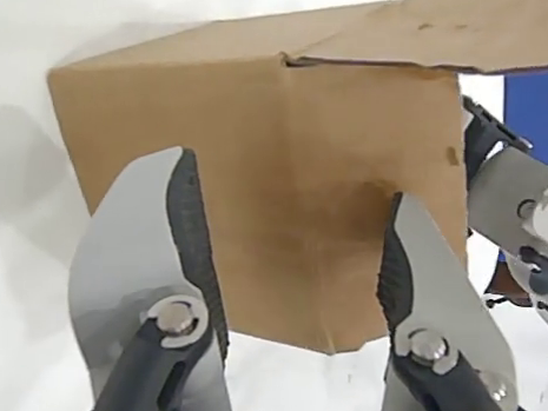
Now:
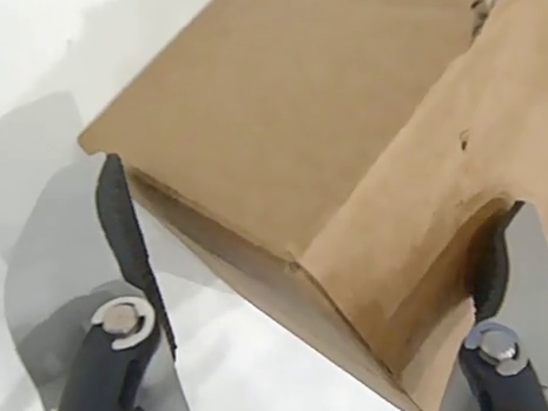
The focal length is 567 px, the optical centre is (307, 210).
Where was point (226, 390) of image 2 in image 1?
out of view
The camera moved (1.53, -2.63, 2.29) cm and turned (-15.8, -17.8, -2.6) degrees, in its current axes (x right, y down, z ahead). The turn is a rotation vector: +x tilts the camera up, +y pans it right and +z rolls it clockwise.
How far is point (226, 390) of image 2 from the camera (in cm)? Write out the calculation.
Same point in image 1: out of view, so can't triangulate
Estimated depth ≈ 19.1 cm
